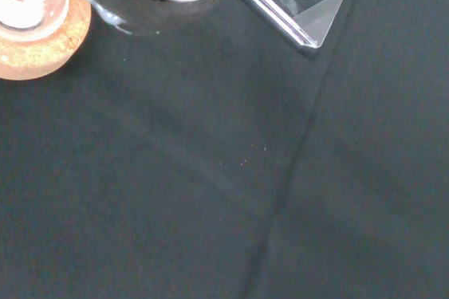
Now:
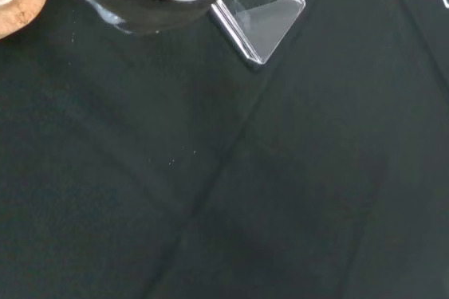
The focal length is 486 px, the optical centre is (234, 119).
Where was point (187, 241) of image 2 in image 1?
[275, 240]
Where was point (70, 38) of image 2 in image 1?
[121, 57]
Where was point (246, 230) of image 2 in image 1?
[335, 221]
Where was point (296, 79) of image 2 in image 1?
[358, 57]
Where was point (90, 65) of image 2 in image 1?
[145, 80]
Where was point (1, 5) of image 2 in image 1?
[48, 35]
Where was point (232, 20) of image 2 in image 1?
[278, 9]
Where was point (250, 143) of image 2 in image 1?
[321, 130]
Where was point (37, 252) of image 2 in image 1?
[126, 270]
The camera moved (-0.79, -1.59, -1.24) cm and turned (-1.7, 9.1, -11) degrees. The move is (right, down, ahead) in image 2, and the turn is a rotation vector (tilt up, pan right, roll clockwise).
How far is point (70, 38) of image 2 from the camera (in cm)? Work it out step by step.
Same point in image 1: (121, 57)
Lens distortion: small
Without the rotation = (121, 57) rotated by (1.7, -9.1, 11) degrees = (52, 10)
Disparity in y = 10 - 38 = -28 px
Pixels from centre = 10 - 119 = -109 px
Depth = (focal length · move down - pixels from centre · move ahead) / disparity = (486 · (-1.59) - (-109) · (-1.24)) / (-28) = (-772.74 - 135.16) / (-28) = -907.9 / (-28) = 32.4 cm
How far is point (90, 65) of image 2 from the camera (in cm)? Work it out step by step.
Same point in image 1: (145, 80)
Lens distortion: small
Without the rotation = (145, 80) rotated by (1.7, -9.1, 11) degrees = (73, 39)
Disparity in y = 39 - 65 = -26 px
Pixels from centre = 39 - 119 = -80 px
Depth = (focal length · move down - pixels from centre · move ahead) / disparity = (486 · (-1.59) - (-80) · (-1.24)) / (-26) = (-772.74 - 99.2) / (-26) = -871.94 / (-26) = 33.5 cm
